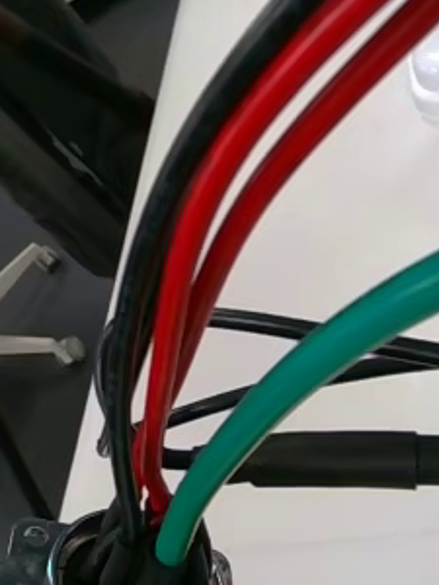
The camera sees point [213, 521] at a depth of 37.5 cm.
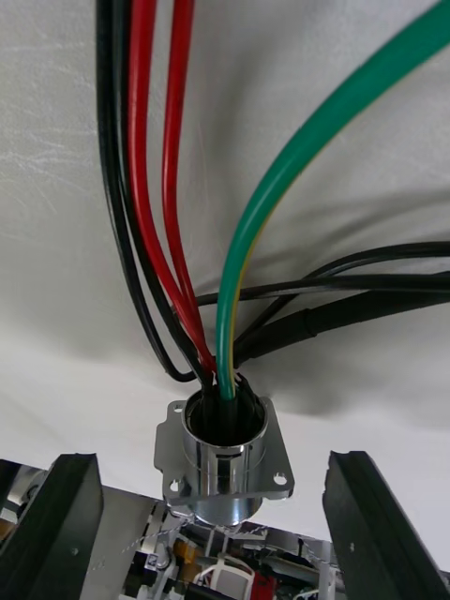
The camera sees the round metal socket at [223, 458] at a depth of 8.9 cm.
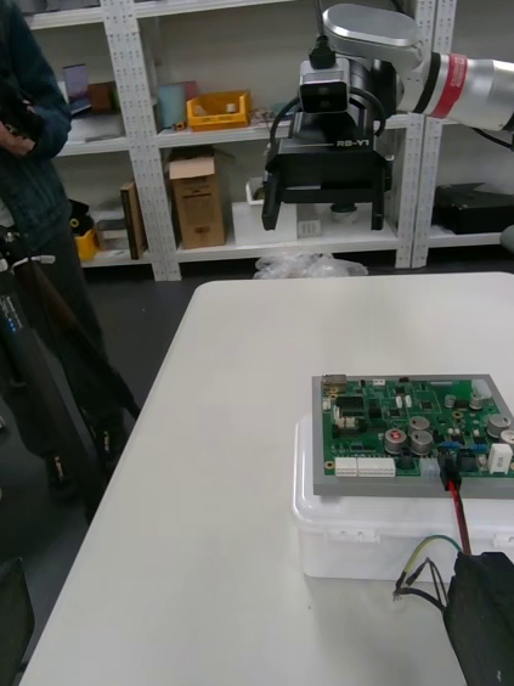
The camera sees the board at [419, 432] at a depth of 43.4 cm.
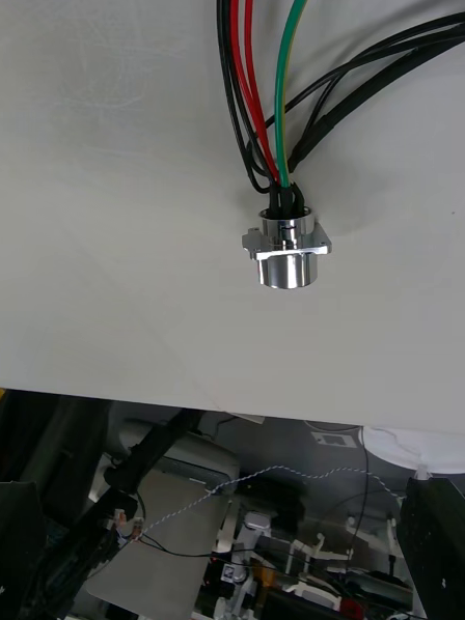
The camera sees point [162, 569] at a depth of 138.3 cm.
